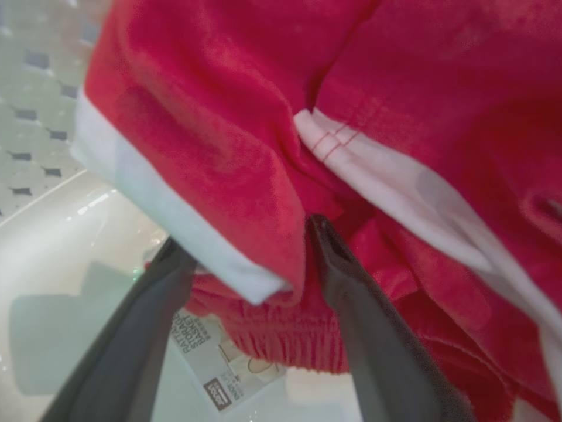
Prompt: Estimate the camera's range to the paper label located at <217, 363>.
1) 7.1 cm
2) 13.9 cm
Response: 2) 13.9 cm

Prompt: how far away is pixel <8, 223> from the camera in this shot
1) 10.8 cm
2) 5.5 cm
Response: 1) 10.8 cm

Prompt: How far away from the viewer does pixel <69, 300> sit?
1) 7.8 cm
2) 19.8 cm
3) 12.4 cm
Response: 3) 12.4 cm

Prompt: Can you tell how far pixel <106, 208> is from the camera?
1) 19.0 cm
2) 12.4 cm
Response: 2) 12.4 cm

